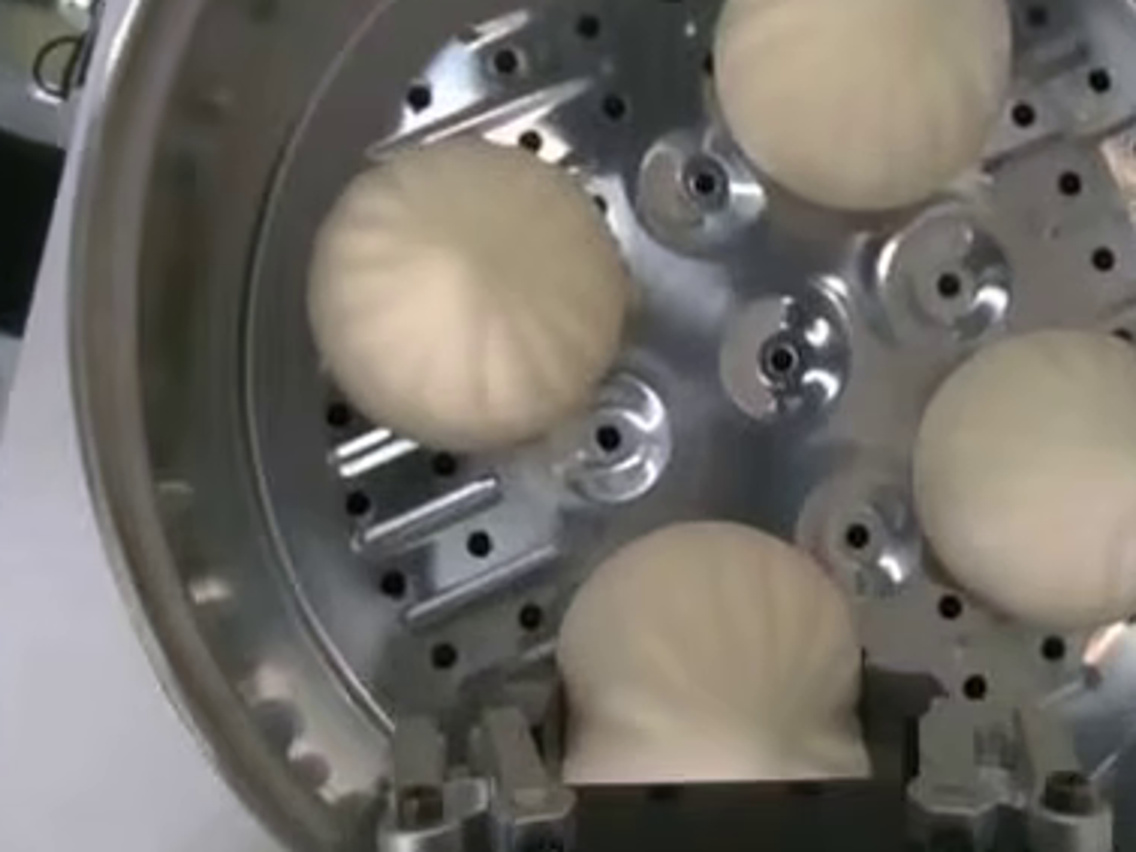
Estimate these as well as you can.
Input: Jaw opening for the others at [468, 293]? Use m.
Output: 0.073
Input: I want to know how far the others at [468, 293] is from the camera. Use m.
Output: 0.218
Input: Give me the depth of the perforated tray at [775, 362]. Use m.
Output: 0.266
